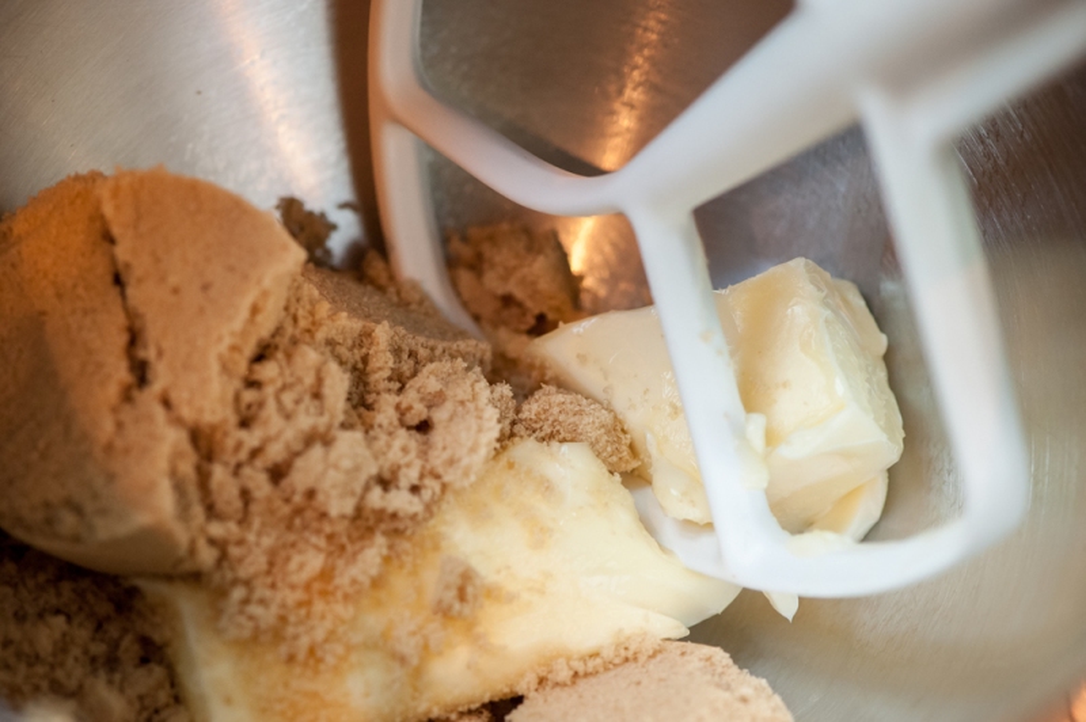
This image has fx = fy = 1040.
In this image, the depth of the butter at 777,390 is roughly 18 cm.
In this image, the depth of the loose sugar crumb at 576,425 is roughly 19 cm.
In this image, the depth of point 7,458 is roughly 15 cm.
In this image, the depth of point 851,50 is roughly 13 cm.
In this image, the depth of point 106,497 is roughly 15 cm.
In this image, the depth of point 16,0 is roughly 18 cm.
